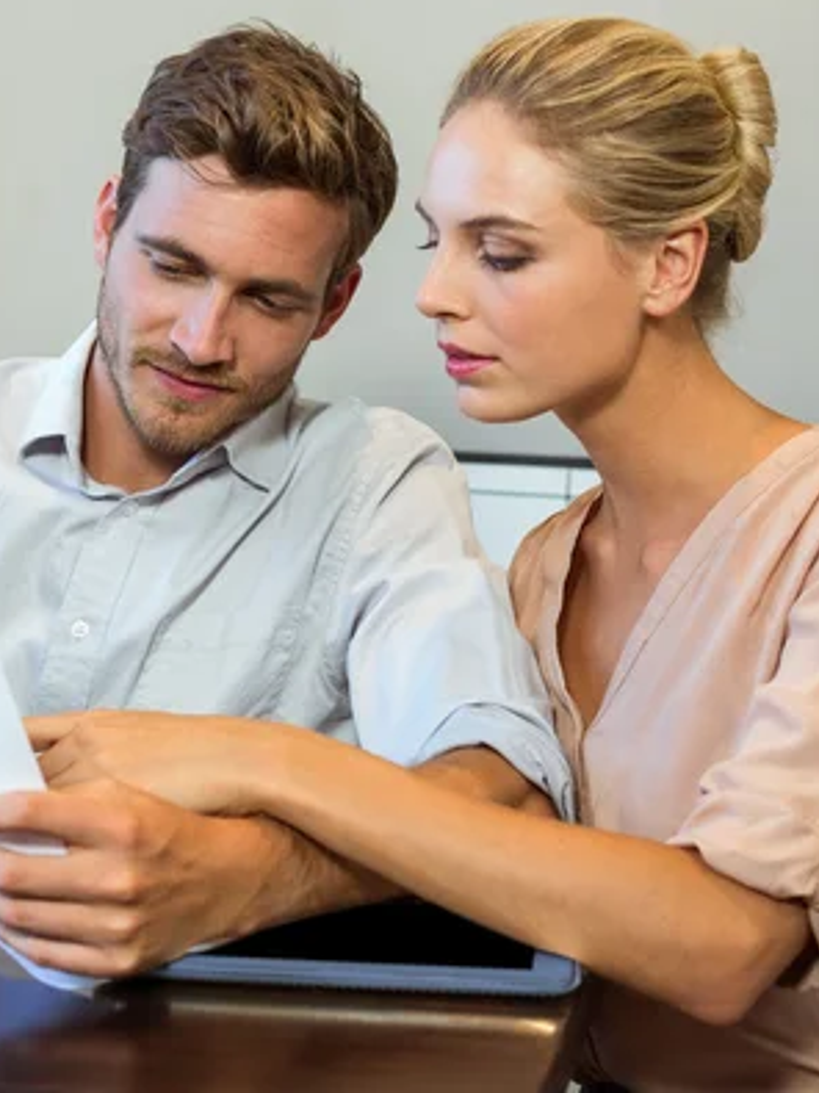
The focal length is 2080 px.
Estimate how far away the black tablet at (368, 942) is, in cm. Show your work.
Edges: (165, 966), (580, 985)
Actual size ≈ 23.2 cm
Apparent size = √((580 - 165)² + (985 - 966)²) = 415 px
Depth = focal length × actual size / apparent size = 2080 × 23.2 / 415 = 116.3 cm
